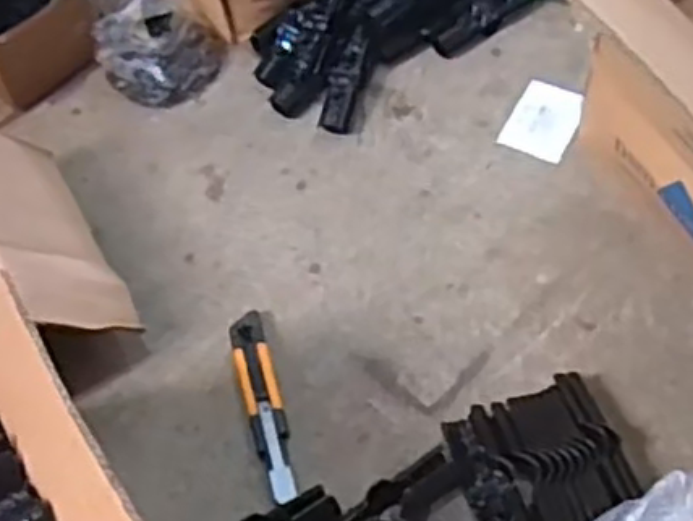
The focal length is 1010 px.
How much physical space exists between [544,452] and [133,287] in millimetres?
420

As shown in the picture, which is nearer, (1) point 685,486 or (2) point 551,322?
(1) point 685,486

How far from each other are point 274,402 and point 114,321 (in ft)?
0.516

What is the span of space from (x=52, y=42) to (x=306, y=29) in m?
0.278

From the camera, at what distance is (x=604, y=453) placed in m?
0.815

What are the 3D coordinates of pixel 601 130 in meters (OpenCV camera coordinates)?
(0.254, -0.130, 1.017)

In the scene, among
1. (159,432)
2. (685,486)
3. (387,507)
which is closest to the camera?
(685,486)

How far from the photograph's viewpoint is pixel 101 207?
3.398 feet

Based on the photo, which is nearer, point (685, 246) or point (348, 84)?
point (685, 246)

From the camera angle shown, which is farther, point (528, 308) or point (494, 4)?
point (494, 4)

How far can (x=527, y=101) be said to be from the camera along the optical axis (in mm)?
1077

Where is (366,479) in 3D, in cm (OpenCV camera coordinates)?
(1.6, 18.2, 84.3)

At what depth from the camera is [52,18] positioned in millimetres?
1092

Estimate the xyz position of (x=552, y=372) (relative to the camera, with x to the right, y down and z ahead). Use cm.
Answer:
(17.7, 9.7, 87.5)

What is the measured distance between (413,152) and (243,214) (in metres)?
0.185

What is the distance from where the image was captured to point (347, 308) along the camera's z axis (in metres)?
0.945

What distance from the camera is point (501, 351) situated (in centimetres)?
90.4

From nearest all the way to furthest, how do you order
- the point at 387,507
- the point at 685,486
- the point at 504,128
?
1. the point at 685,486
2. the point at 387,507
3. the point at 504,128

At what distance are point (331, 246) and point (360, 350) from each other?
0.118 metres

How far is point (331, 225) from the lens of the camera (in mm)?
1002

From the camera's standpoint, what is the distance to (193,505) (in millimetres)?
854

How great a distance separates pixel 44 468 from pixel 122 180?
440 millimetres

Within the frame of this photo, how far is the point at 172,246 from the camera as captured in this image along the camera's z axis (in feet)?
3.321
